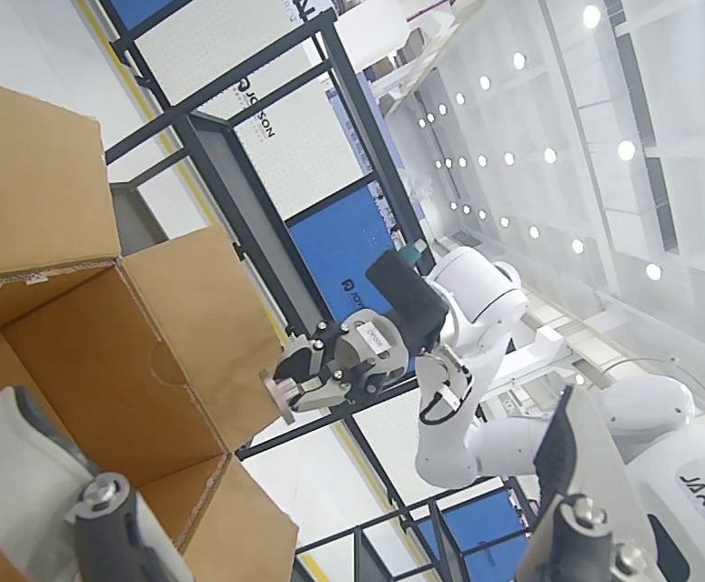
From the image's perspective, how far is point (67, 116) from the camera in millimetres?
355

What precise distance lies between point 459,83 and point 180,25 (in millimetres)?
5202

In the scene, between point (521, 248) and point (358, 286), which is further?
point (521, 248)

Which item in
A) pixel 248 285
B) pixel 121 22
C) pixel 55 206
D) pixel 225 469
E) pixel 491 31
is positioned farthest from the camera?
pixel 491 31

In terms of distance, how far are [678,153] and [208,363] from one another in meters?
5.891

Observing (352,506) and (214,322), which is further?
(352,506)

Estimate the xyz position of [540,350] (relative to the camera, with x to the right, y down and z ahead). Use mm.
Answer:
(2679, 825, 6130)

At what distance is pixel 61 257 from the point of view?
0.328 meters

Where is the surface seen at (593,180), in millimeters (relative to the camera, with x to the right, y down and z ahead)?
(3089, -1405, 5827)

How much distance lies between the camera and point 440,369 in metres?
0.458

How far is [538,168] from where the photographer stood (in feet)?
21.498

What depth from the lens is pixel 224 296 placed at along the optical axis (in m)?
0.492

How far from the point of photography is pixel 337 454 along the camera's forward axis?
3168 millimetres

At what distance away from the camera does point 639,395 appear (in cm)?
52.3

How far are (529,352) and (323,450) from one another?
4.212m

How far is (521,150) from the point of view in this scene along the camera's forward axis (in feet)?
22.025

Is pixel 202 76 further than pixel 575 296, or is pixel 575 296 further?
pixel 575 296

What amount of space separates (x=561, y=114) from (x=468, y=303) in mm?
6221

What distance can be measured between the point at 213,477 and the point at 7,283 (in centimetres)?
24.0

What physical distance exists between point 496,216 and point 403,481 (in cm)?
512.4

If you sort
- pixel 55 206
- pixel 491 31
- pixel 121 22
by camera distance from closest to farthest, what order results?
1. pixel 55 206
2. pixel 121 22
3. pixel 491 31

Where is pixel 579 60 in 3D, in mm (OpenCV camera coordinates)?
(2586, -2616, 5351)

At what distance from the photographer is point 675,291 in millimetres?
5428
